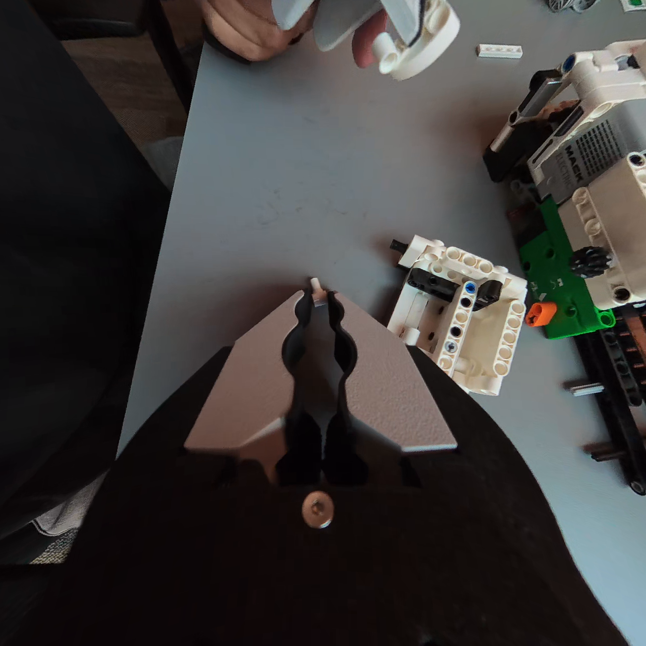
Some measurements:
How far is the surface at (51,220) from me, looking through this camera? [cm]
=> 17.2cm
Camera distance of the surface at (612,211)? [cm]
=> 11.2cm
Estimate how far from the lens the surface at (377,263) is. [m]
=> 0.161m
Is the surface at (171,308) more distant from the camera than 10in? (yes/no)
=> No
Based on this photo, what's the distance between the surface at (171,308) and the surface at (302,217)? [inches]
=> 3.7in
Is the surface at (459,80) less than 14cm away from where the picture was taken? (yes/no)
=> No
